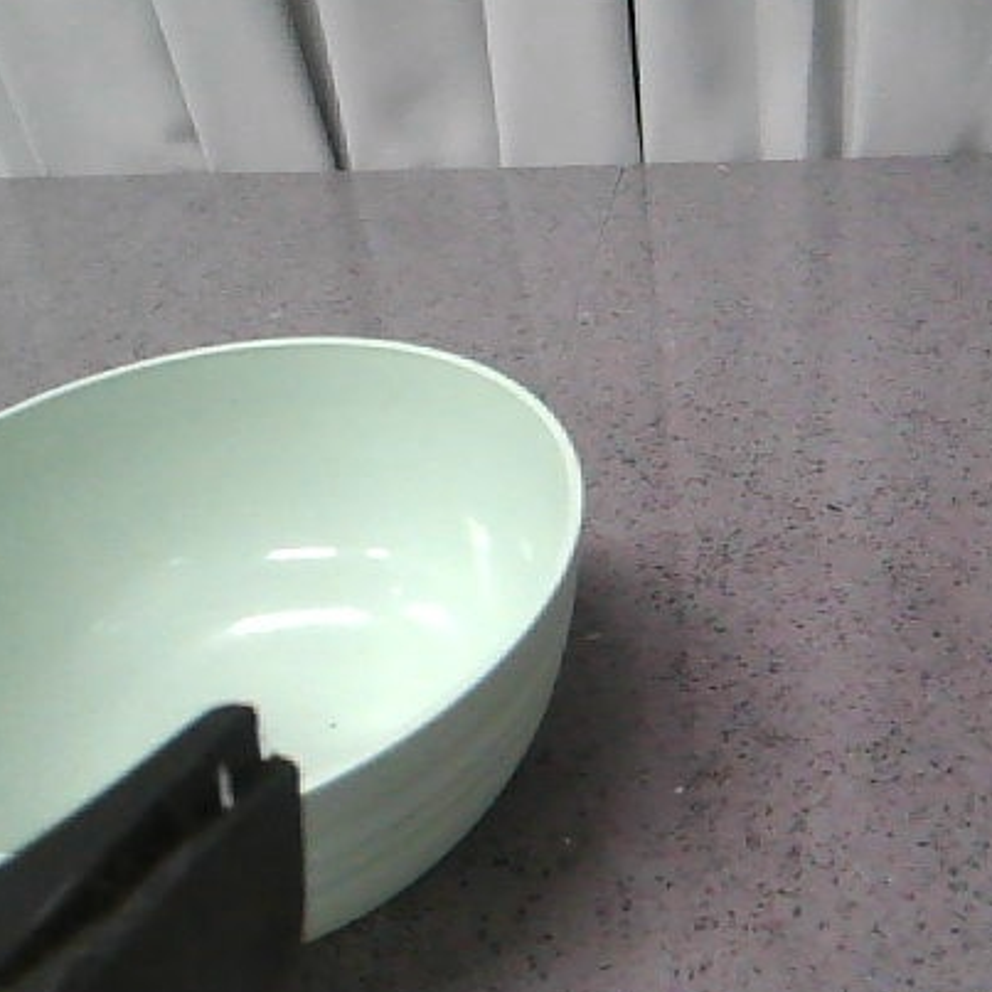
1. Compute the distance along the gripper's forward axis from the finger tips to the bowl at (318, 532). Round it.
Roughly 27 cm
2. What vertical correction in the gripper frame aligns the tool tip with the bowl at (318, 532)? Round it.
Down 10 cm
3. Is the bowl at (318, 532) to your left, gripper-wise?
Yes
